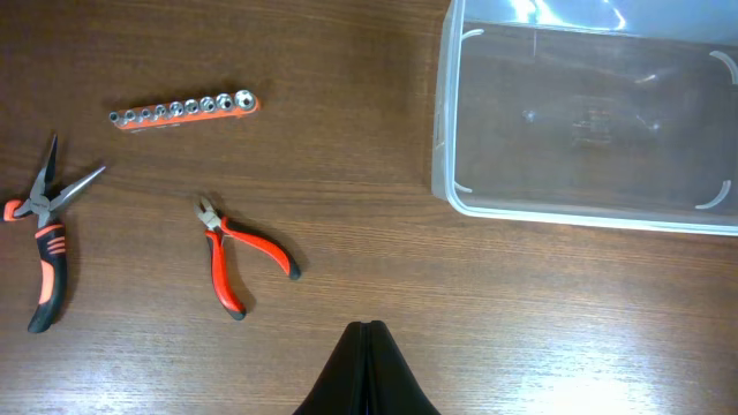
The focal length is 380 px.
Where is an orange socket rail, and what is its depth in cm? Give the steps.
Location: (159, 115)
Edge pixels: (114, 124), (258, 100)
Size in pixels = √((258 - 114)² + (124 - 100)²) = 146 px
True size ≈ 12.2 cm
Distance = focal length · true size / size in pixels = 380 · 12.2 / 146 = 31.8 cm
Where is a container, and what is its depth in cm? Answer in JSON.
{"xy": [585, 138], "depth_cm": 34.3}
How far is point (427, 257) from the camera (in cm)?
33.8
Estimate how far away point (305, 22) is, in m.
0.330
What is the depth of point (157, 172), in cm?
32.6
